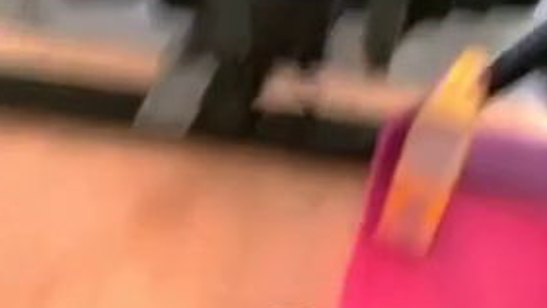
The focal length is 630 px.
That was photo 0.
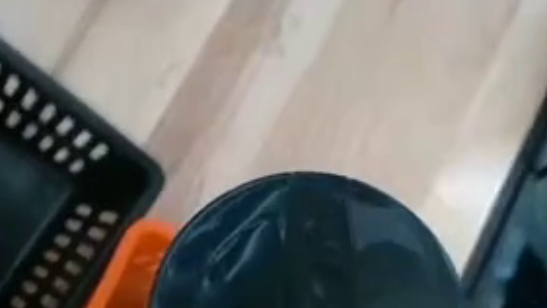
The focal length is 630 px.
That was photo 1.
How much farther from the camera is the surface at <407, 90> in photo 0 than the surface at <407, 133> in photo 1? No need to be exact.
15 inches
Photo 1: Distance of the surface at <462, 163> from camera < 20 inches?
yes
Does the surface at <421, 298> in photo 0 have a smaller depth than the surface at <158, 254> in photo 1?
no
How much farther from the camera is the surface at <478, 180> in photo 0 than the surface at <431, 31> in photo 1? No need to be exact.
9 inches
